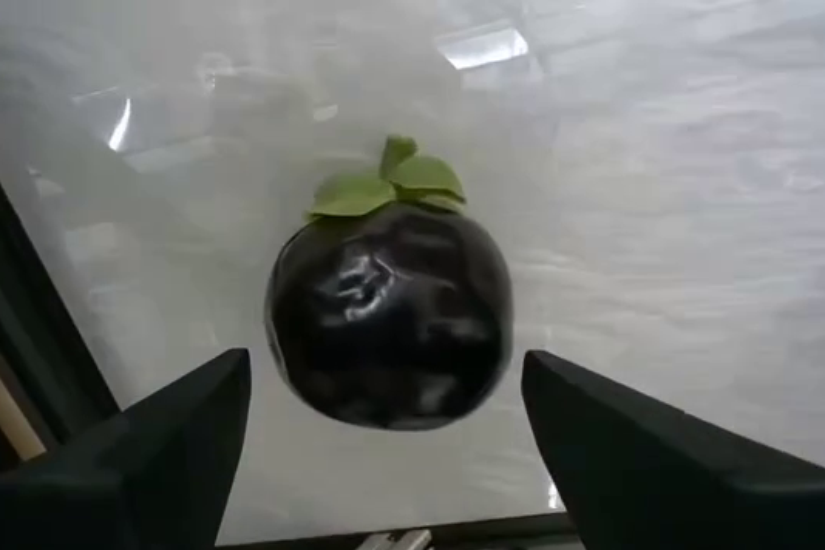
In the photo, the black frame rail near [3, 266] is found to the left of the gripper.
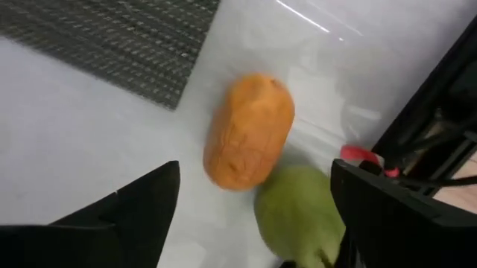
In the photo, the green pear near [299, 216] is found to the right of the gripper.
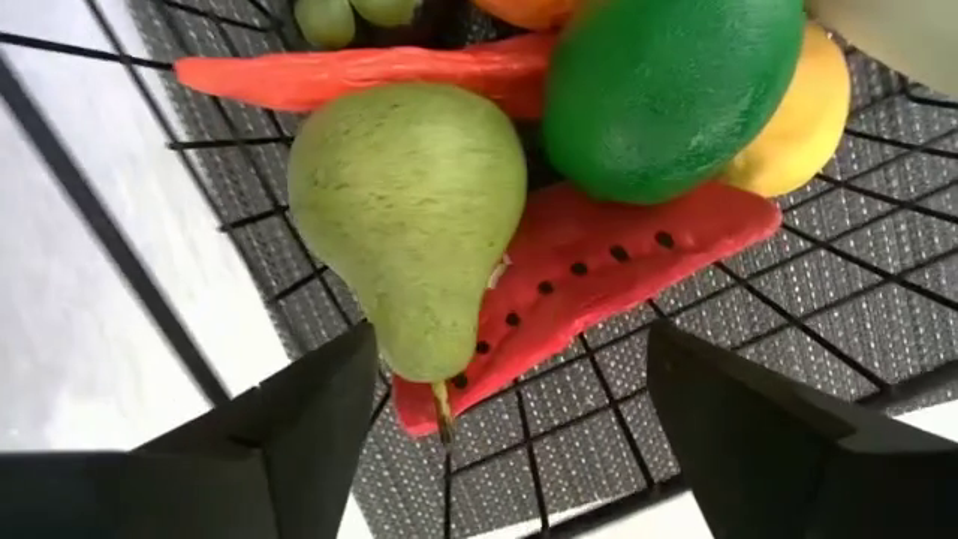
In the photo, the red seeded slice near [600, 262] is found to the right of the gripper.
